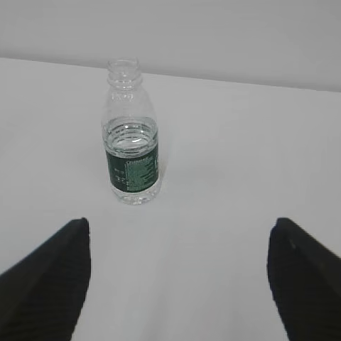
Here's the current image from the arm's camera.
**I need the actual distance from the point at [115, 177] to the bottle @ [131, 153], not the on-screen one. Answer in a sentence.**
In the real scene, the point at [115, 177] and the bottle @ [131, 153] are separated by 4.6 cm, point to point.

**Give me the depth of the point at [144, 180]. Answer in a sentence.**
The camera's distance to the point at [144, 180] comes out to 39.2 cm.

**Of the point at [138, 79] and the point at [115, 177], which has the smaller depth? Answer in a sentence.**
Comparing how far the point at [138, 79] and the point at [115, 177] are from the camera, the nearer is the point at [138, 79].

**dist the point at [223, 256] to the point at [100, 256]? Answer in a sentence.**
Measured in 3D, the distance from the point at [223, 256] to the point at [100, 256] is 12.8 cm.

**The bottle @ [131, 153] — depth? Answer in a sentence.**
Looking through the camera, the bottle @ [131, 153] is about 36.2 cm away.

**Need to know the nearer one: the point at [229, 322] or the point at [223, 256]. Answer in a sentence.**
Between the point at [229, 322] and the point at [223, 256], the lens is nearest to the point at [229, 322].

